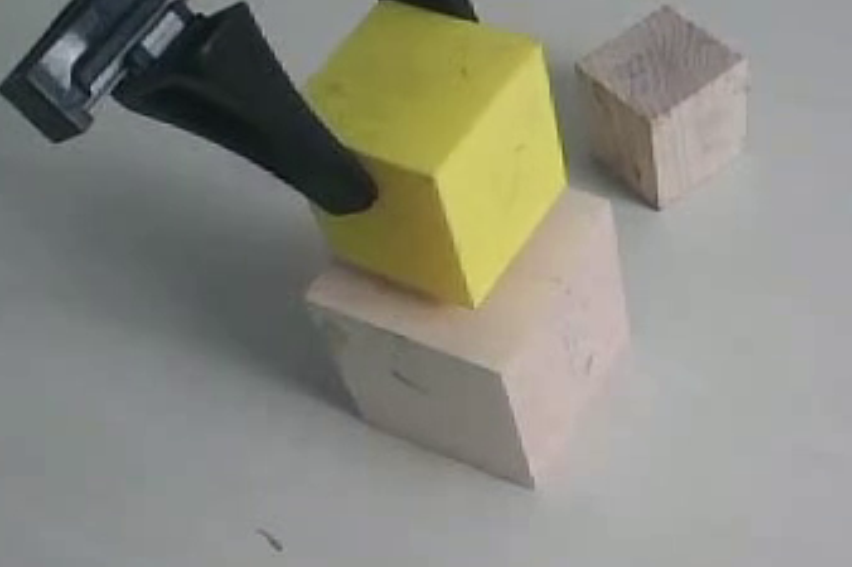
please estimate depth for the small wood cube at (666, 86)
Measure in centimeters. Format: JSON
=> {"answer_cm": 49.3}
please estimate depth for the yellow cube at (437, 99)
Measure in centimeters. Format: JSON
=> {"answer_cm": 36.4}
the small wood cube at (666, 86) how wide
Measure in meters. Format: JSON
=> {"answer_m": 0.073}
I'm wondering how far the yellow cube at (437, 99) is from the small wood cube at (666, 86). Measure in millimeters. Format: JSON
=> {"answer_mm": 158}
